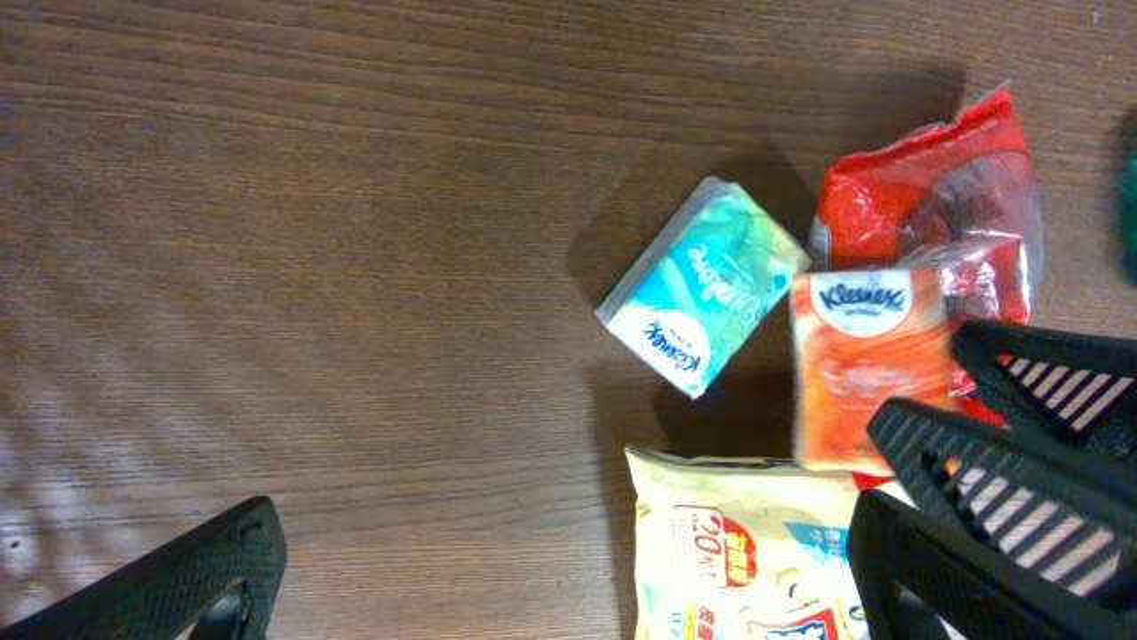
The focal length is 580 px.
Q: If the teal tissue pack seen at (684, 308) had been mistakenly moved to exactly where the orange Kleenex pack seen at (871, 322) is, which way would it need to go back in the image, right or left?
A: Left.
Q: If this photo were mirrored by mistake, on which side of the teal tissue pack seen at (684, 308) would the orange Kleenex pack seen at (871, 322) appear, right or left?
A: Left.
